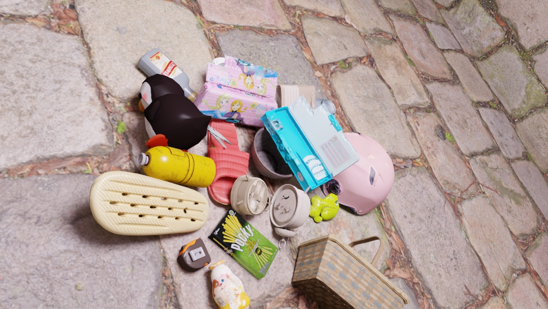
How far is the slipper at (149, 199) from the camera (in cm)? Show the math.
Opposite edges: (89, 201), (208, 207)
Real size parallel to the image plane ≈ 23.3 cm
Size in the image = √((208 − 89)² + (207 − 201)²) = 119 px
Focal length ≈ 390 px
Depth = focal length × real size ÷ size in the image = 390 × 23.3 ÷ 119 = 76.4 cm
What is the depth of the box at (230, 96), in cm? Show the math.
Opposite edges: (205, 82), (277, 107)
Real size parallel to the image plane ≈ 19.1 cm
Size in the image = √((277 − 205)² + (107 − 82)²) = 76 px
Depth = focal length × real size ÷ size in the image = 390 × 19.1 ÷ 76 = 98.0 cm
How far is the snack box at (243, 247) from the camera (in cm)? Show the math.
Opposite edges: (218, 222), (269, 266)
Real size parallel to the image plane ≈ 15.0 cm
Size in the image = √((269 − 218)² + (266 − 222)²) = 67 px
Depth = focal length × real size ÷ size in the image = 390 × 15.0 ÷ 67 = 87.3 cm
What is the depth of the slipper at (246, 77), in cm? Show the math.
Opposite edges: (207, 66), (277, 84)
Real size parallel to the image plane ≈ 20.2 cm
Size in the image = √((277 − 207)² + (84 − 66)²) = 72 px
Depth = focal length × real size ÷ size in the image = 390 × 20.2 ÷ 72 = 109.4 cm
